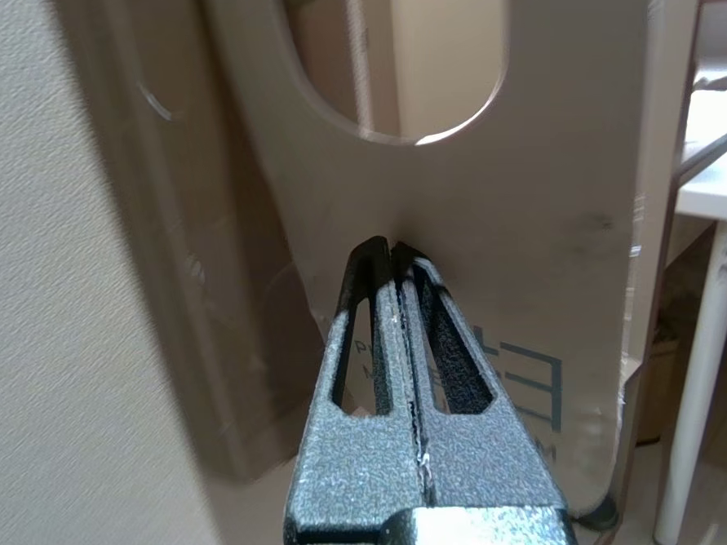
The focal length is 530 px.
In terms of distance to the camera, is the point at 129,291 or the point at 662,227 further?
the point at 662,227

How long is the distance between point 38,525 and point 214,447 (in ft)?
0.177

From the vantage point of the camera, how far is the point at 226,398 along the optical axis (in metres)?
0.161

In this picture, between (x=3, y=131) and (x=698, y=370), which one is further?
(x=698, y=370)

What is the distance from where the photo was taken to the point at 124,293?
0.467ft

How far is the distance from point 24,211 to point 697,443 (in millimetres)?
1035

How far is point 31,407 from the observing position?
0.135 meters

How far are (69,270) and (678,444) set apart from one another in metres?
1.024

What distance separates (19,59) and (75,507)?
120mm

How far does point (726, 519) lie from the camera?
1.091 m

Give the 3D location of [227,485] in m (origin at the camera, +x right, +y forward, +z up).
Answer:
(-0.048, 0.188, -0.077)

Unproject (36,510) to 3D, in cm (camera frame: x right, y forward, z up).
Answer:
(-8.9, 14.2, -6.5)

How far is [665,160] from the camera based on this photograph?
71.8cm

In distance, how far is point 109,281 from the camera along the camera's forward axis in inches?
5.48

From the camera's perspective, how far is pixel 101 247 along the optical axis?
135mm

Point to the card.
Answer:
(520, 220)

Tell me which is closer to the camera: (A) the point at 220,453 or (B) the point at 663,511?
(A) the point at 220,453

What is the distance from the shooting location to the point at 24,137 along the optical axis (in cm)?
11.9
